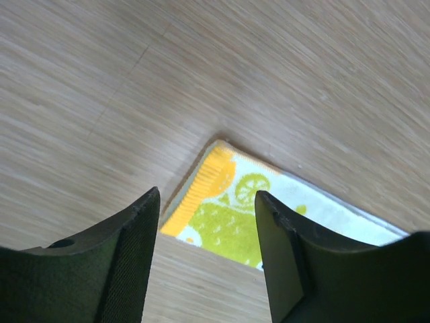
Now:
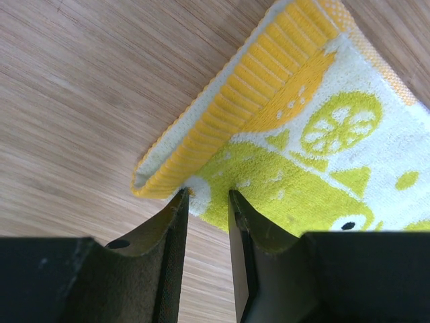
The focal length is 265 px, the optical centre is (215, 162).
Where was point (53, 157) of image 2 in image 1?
[101, 202]
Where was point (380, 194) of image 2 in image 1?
hidden
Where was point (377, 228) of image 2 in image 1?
hidden
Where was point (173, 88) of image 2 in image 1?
[157, 165]
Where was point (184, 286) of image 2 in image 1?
[176, 285]
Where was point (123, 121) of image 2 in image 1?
[135, 182]
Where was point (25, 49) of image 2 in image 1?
[95, 155]
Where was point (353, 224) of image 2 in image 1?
hidden
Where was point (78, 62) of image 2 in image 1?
[116, 158]
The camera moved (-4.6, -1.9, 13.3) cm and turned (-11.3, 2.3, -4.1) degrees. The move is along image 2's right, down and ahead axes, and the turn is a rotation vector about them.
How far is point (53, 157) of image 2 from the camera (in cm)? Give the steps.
Match in image 1: (101, 202)
Lens distortion: small
Corrected for the turn = (101, 202) rotated by (11.3, -2.3, 4.1) degrees = (88, 141)
Shift in x = 88 − 53 = 35 px
Pixels from centre = 88 − 215 = -127 px
Depth = (focal length × move right − pixels from centre × move ahead) / shift = (265 × (-4.6) − (-127) × 13.3) / 35 = (-1219 − (-1689.1)) / 35 = 470.1 / 35 = 13.4 cm
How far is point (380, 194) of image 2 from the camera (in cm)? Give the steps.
Match in image 1: hidden, so can't triangulate
Depth by eye ≈ 15.9 cm
